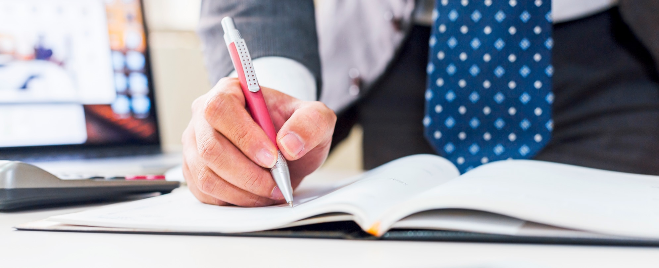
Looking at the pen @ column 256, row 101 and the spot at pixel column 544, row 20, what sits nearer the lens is the pen @ column 256, row 101.
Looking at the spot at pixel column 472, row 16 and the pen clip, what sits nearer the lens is the pen clip.
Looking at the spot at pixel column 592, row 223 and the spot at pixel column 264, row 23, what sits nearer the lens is the spot at pixel column 592, row 223.
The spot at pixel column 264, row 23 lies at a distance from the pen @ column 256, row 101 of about 17.8 centimetres.
